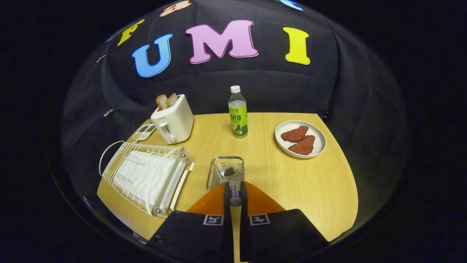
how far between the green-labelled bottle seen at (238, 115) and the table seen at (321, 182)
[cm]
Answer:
35.2 cm
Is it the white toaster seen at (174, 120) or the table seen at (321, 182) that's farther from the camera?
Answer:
the white toaster
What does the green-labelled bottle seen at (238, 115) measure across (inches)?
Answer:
2.3 in
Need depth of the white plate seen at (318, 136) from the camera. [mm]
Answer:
383 mm
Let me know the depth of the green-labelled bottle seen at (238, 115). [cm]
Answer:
37.6 cm
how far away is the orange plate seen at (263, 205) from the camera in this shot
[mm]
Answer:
84 mm
